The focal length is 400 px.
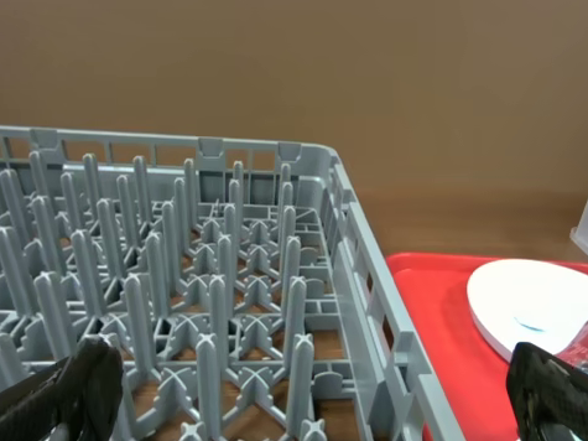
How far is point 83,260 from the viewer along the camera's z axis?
304 mm

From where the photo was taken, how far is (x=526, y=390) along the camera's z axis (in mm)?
85

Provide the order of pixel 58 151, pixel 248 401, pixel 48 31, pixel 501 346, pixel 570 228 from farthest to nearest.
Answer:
pixel 570 228 → pixel 48 31 → pixel 58 151 → pixel 501 346 → pixel 248 401

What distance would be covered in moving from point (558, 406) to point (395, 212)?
19.97 inches

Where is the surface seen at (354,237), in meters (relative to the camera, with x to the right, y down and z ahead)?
(0.054, 0.015, 0.355)

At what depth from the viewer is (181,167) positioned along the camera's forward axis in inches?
19.63

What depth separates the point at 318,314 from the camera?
0.35 metres

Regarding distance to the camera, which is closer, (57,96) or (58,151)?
(58,151)

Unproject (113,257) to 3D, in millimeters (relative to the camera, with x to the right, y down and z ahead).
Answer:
(-160, 32, 365)

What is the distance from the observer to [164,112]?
1.889ft

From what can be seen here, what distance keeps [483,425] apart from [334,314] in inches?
5.45

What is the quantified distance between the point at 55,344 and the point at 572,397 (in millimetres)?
293

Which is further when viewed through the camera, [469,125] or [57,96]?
[469,125]

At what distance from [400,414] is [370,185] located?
0.47 metres

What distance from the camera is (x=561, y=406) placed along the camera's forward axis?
0.07 meters

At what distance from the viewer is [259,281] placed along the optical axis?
0.35 metres

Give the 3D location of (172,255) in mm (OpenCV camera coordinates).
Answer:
(-108, 31, 365)

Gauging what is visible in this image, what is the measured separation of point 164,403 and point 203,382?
0.06 metres

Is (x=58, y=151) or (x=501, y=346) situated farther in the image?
(x=58, y=151)

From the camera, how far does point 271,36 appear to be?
1.755 ft

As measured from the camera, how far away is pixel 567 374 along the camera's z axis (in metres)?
0.07

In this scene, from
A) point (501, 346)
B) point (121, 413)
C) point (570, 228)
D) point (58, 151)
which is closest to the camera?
point (121, 413)

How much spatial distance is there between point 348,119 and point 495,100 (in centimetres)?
23.1
